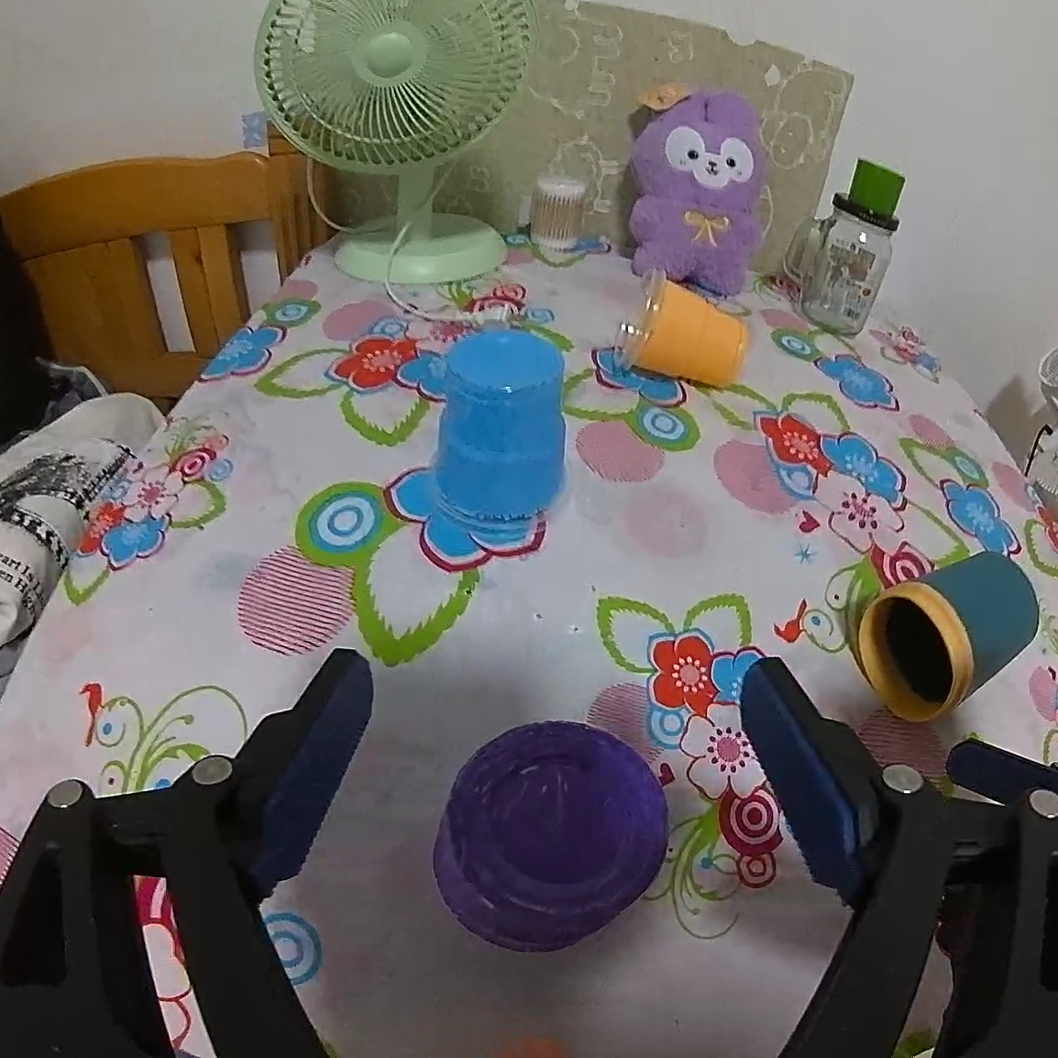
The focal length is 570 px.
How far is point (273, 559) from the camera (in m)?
0.250
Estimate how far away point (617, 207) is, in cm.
57.9
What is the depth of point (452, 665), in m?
0.228
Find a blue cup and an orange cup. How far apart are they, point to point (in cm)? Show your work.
Blue cup: pixel (502, 426), depth: about 24.4 cm
Orange cup: pixel (681, 336), depth: about 36.0 cm
Offset in the image plane: about 13.4 cm
Depth offset = 36.0 - 24.4 = 11.6 cm
Total distance = sqrt(offset in the image plane^2 + depth offset^2) = sqrt(13.4^2 + 11.6^2) = 17.7 cm
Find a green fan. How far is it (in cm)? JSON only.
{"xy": [396, 41], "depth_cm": 28.3}
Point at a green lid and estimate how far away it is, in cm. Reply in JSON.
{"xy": [875, 191], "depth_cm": 41.6}
